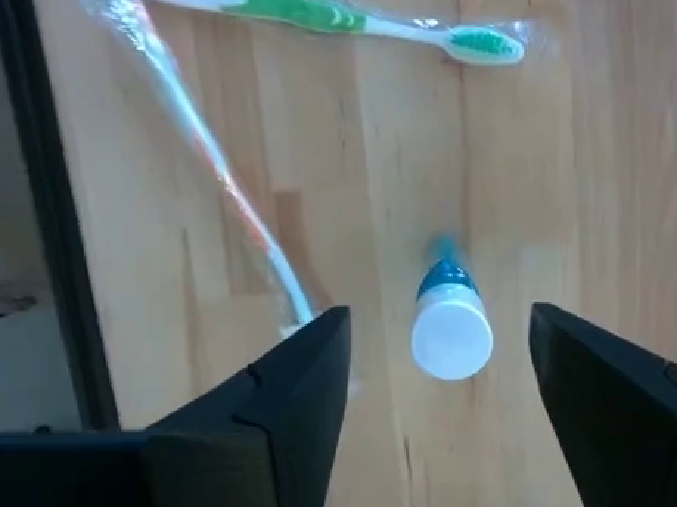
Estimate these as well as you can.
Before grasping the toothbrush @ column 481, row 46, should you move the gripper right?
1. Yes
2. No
1
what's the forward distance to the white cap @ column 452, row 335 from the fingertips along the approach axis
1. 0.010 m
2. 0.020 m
2
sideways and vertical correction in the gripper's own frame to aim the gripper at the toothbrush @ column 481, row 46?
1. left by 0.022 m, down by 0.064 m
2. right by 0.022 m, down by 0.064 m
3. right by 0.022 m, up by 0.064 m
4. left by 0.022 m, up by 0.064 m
3
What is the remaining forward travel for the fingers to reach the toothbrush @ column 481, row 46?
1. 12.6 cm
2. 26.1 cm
1
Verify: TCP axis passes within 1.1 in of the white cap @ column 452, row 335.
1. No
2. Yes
2
